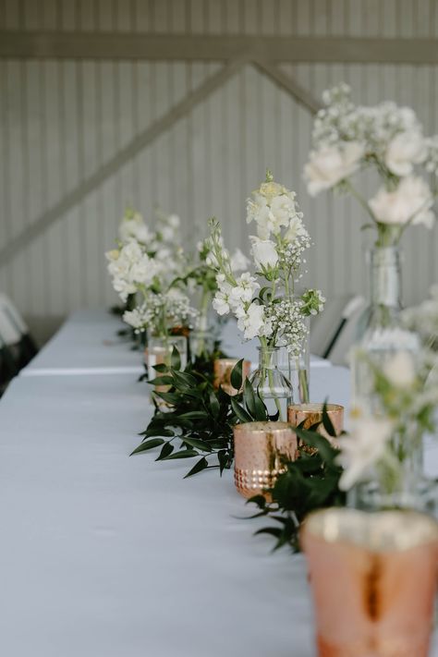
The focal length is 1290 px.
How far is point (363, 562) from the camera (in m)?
0.98
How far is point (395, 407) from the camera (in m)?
1.01
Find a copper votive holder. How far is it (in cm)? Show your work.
Location: (261, 455)
Edges: (243, 495), (275, 422)
Apparent size = sqrt((275 - 243)**2 + (495 - 422)**2) = 80 px
Real size ~ 8.8 cm
Distance = focal length * real size / apparent size = 1290 * 8.8 / 80 = 141.9 cm
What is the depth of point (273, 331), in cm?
162.2
